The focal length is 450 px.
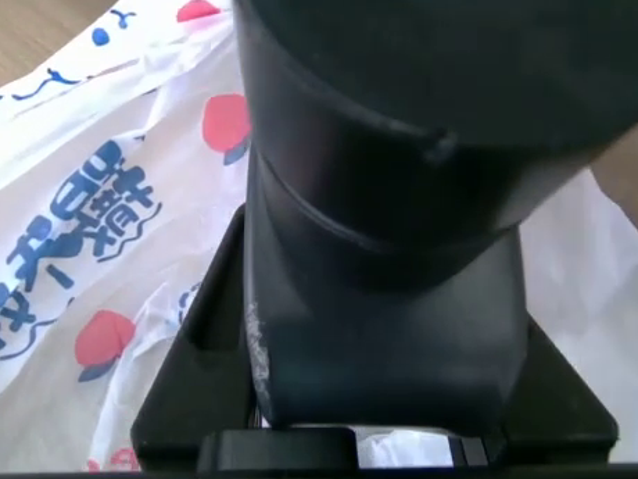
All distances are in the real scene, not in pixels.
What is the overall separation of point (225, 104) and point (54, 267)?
9.0 cm

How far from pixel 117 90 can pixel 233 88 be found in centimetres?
4.2

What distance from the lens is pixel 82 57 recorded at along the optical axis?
0.474ft

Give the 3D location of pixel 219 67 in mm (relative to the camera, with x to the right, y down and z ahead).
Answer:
(-36, -63, 162)

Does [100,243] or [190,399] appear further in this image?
[100,243]

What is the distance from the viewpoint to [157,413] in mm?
74

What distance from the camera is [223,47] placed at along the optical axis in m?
0.158

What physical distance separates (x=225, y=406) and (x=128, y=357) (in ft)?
0.397

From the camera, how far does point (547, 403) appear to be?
7.6cm

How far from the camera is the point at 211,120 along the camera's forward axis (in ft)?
0.583

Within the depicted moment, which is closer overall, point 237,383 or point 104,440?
point 237,383

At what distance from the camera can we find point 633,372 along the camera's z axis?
173 mm

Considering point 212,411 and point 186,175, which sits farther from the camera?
point 186,175

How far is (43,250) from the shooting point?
163 mm

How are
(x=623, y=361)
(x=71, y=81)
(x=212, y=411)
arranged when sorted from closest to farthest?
(x=212, y=411) < (x=71, y=81) < (x=623, y=361)

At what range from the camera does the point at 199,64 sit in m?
0.158

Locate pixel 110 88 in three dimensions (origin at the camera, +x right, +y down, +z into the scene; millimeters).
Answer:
(-71, -52, 150)

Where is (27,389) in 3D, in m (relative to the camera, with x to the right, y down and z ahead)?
(-0.113, 0.058, 0.170)

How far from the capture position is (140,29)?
145 millimetres

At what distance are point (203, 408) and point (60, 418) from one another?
0.126 metres

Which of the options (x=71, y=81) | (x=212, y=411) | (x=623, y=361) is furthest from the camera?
(x=623, y=361)

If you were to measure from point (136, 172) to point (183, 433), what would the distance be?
0.125 meters
